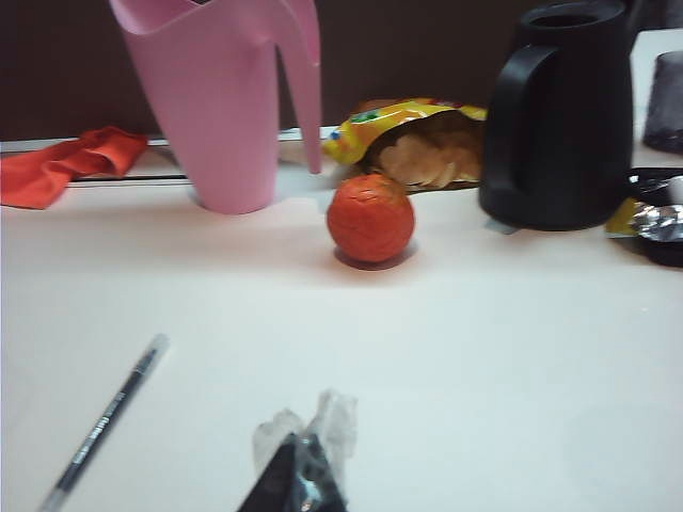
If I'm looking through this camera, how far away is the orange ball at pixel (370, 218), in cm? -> 37.4
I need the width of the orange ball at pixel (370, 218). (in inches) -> 2.8
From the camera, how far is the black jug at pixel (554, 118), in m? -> 0.385
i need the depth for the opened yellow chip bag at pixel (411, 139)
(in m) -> 0.543
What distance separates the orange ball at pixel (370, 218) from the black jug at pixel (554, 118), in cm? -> 16.5
